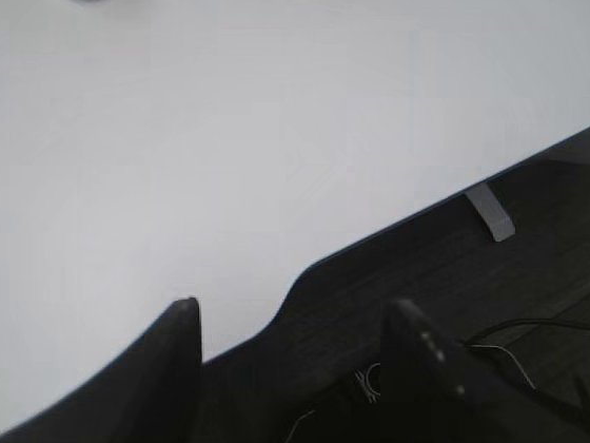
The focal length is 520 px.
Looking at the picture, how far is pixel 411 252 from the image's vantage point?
1078 millimetres

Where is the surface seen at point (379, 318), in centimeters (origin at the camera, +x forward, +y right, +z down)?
(101.8, 16.3, 18.5)

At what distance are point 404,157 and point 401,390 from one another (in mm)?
293

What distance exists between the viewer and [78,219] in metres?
0.33

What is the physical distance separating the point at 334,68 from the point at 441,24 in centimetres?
10.9

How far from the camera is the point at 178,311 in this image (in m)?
0.11

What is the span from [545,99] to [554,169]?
34.66 inches

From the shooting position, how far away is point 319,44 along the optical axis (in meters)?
0.41

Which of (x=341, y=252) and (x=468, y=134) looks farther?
(x=468, y=134)

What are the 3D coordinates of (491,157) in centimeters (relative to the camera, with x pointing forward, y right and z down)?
(39.2, 14.7, -4.8)

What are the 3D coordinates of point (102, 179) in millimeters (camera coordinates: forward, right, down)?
(339, -127, -28)

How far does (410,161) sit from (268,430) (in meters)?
0.68

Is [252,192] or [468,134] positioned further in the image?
[468,134]

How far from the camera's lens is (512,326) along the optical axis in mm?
1034

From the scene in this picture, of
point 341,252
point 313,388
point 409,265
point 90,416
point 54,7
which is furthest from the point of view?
point 409,265

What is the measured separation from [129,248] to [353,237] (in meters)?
0.15

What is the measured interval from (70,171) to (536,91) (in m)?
0.36

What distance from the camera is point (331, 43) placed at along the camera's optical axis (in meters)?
0.41

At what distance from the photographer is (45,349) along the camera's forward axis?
0.30 m

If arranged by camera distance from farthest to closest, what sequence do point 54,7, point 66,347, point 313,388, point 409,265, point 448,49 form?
point 409,265 → point 313,388 → point 448,49 → point 54,7 → point 66,347

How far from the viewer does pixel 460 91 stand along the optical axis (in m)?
0.41

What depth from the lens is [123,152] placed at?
34.9 cm

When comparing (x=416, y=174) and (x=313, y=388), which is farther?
(x=313, y=388)
